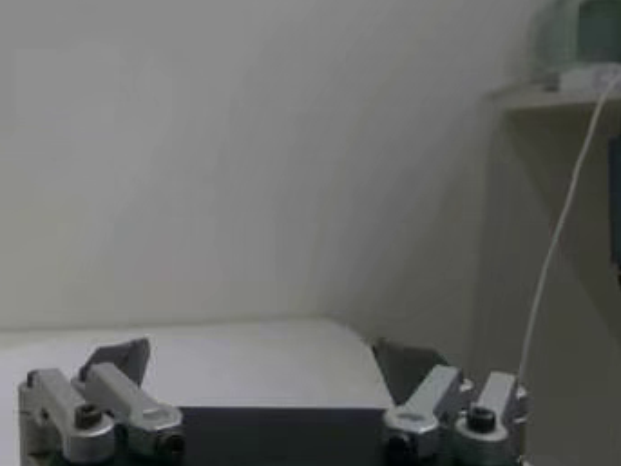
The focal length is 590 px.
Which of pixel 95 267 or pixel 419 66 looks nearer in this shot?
pixel 95 267

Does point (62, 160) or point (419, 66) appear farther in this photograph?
point (419, 66)

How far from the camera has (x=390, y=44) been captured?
77.3 centimetres

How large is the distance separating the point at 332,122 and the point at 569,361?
1.690 feet

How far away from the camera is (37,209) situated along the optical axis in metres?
0.648

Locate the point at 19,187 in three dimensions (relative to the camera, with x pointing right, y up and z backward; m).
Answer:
(-0.332, 0.051, -0.638)

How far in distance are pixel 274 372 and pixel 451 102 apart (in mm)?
450

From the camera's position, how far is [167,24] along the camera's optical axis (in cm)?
67.1

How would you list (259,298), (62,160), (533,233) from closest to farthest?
(62,160) < (259,298) < (533,233)

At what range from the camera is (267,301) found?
761 millimetres

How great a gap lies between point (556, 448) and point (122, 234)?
721mm

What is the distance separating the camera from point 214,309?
738 millimetres

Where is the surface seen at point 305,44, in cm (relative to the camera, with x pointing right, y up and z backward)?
(-0.9, 23.4, -73.3)

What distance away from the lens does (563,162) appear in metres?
0.888

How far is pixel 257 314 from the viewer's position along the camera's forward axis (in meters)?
0.759

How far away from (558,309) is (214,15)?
2.102ft

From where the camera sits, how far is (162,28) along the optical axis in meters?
0.669

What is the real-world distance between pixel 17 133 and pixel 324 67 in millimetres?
378

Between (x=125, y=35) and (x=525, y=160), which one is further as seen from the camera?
(x=525, y=160)

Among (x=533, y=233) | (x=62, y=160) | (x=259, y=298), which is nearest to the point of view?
(x=62, y=160)

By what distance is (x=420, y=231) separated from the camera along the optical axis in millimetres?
824

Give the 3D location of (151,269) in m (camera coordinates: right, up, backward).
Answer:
(-0.194, -0.044, -0.703)

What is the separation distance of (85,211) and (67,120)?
0.106 metres
